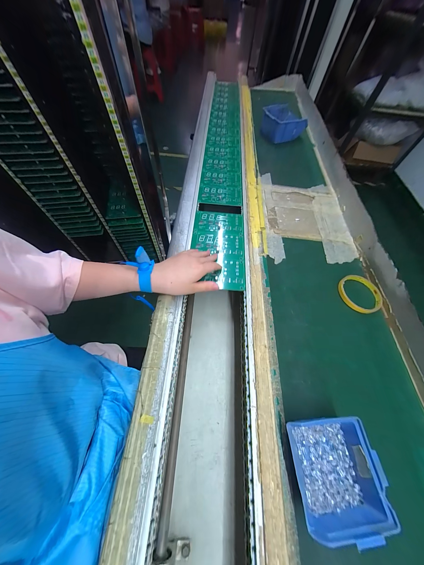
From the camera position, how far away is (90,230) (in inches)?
27.89

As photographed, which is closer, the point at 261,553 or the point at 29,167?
the point at 261,553

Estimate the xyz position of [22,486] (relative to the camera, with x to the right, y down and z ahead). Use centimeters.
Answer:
(-18.1, 19.5, 17.9)

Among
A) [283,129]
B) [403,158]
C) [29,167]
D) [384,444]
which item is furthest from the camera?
[403,158]

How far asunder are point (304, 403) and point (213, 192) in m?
0.534

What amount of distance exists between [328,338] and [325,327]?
0.020 meters

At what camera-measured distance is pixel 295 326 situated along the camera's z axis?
353 millimetres

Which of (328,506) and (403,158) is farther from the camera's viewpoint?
(403,158)

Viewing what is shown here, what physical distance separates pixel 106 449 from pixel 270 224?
574 mm

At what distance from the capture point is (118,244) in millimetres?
812

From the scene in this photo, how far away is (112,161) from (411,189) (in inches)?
88.69

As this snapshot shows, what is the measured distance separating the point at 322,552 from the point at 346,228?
57.7 centimetres

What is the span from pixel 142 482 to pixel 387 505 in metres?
0.284

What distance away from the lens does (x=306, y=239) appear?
0.468 meters

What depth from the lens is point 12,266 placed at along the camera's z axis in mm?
234

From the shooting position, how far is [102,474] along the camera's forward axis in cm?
30.3

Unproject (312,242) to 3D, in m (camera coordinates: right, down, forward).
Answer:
(0.249, -0.098, 0.465)

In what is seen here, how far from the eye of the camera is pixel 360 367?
0.323 meters

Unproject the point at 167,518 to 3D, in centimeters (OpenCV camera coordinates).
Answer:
(-6.7, 35.4, 28.1)

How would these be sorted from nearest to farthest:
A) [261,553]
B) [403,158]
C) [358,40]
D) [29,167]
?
[261,553], [29,167], [358,40], [403,158]

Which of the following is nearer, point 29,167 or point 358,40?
point 29,167

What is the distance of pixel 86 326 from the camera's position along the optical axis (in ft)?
2.250

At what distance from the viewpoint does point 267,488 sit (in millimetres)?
240
